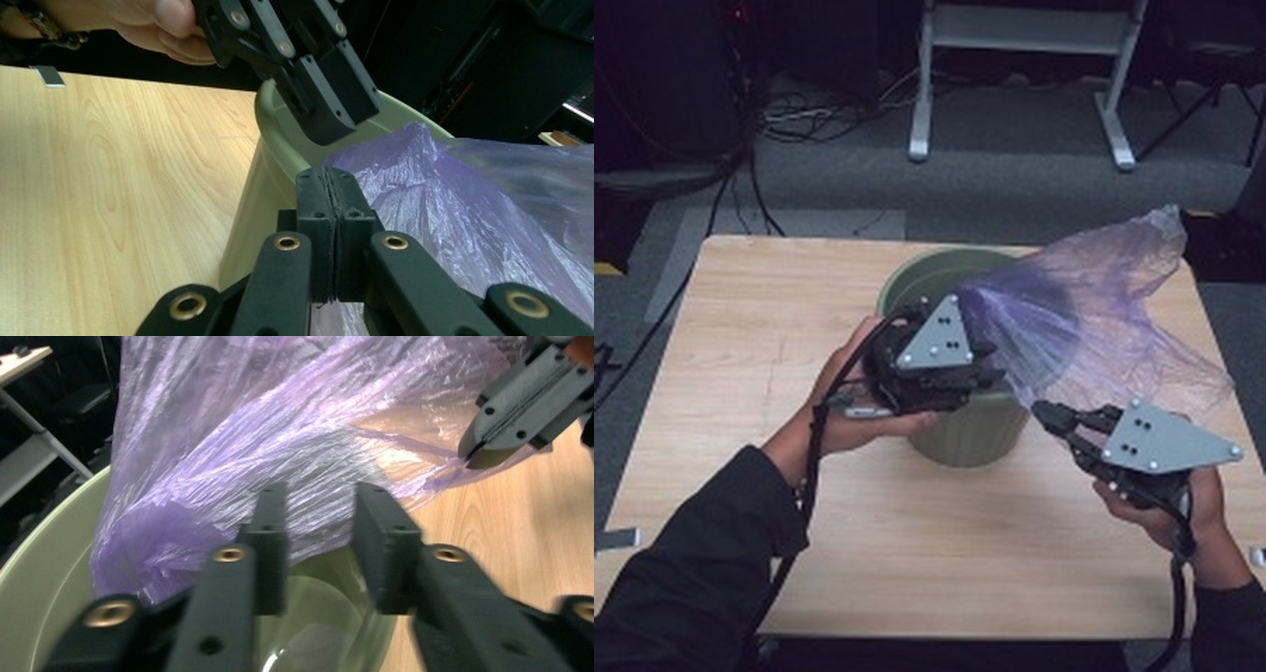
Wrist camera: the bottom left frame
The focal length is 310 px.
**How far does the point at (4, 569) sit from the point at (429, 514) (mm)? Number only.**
368

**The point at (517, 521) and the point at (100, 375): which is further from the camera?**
point at (100, 375)

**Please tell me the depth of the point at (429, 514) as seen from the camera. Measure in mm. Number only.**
354

